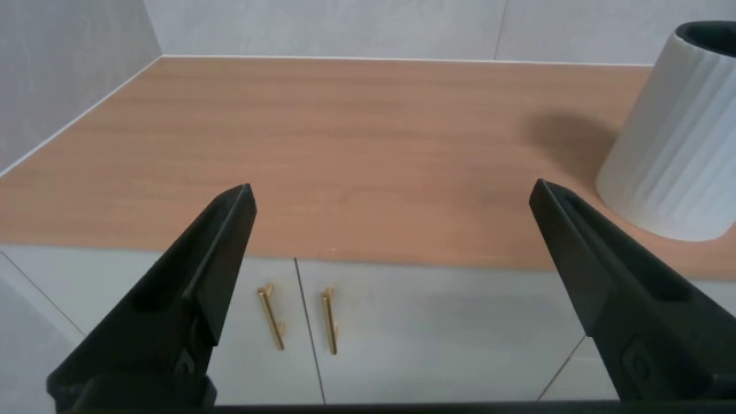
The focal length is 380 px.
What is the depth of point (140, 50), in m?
0.801
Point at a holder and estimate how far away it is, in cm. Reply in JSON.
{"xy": [679, 138], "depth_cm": 37.8}
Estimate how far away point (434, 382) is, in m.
0.687
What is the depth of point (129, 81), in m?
0.775
